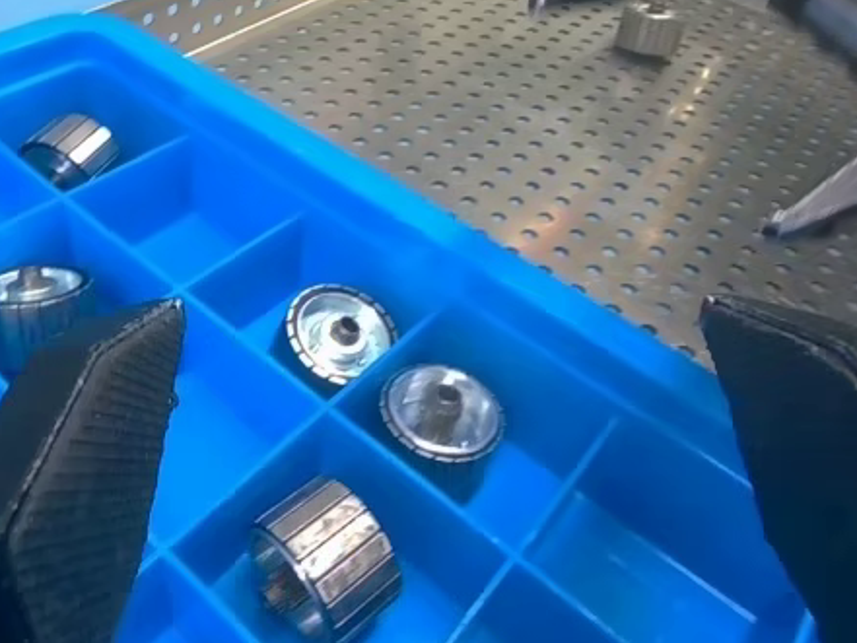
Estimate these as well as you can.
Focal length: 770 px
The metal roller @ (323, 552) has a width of 34 mm.
